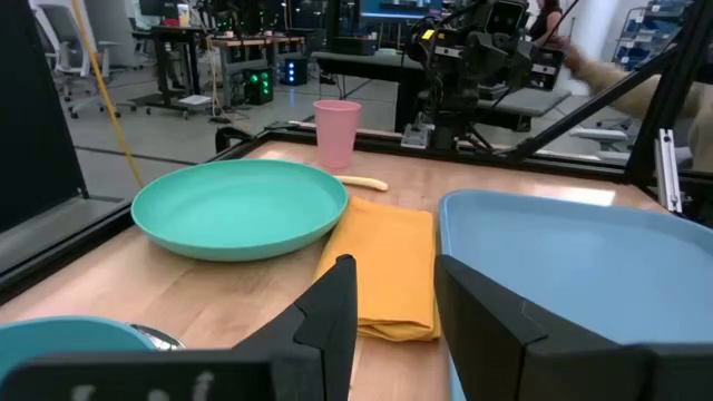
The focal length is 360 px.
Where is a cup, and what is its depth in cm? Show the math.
Pixel: (338, 113)
Opposite edges: (338, 100), (338, 168)
Span in pixels = 168 - 100 = 68 px
Actual span ~ 11.7 cm
Distance from the camera = focal length * actual span / span in pixels = 360 * 11.7 / 68 = 61.9 cm
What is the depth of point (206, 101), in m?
4.056
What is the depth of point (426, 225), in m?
0.442
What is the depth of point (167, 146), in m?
3.154
